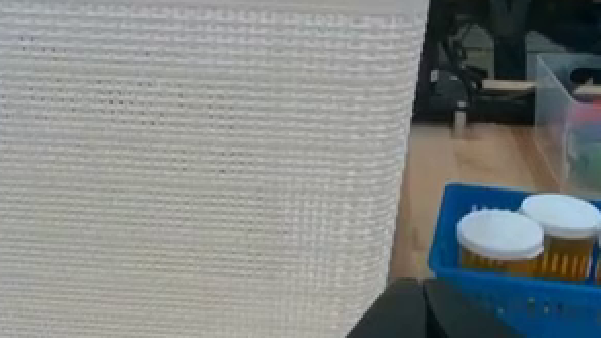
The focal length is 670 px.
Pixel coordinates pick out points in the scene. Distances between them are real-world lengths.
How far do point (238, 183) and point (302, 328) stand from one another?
0.073 metres

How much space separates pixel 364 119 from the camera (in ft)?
0.813

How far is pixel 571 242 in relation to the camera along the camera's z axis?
0.342 m

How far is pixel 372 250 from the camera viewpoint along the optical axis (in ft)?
0.887

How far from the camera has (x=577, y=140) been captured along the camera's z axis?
1.766 feet

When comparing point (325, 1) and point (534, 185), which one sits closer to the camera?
point (325, 1)

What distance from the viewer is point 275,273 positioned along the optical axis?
0.915 ft

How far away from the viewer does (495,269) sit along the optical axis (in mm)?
328

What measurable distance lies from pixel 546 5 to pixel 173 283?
370 millimetres

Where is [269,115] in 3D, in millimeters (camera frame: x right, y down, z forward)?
(-11, -20, 251)

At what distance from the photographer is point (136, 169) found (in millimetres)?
267

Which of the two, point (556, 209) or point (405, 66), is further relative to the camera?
point (556, 209)

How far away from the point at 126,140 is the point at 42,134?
0.107 feet

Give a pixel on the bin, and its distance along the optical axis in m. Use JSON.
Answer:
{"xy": [56, 144], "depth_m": 0.267}

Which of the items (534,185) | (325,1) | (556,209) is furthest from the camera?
(534,185)

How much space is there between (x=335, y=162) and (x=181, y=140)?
5.9 centimetres

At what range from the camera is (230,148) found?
259mm

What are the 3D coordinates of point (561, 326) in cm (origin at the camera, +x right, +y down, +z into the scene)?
(13.2, 8.0, 32.2)
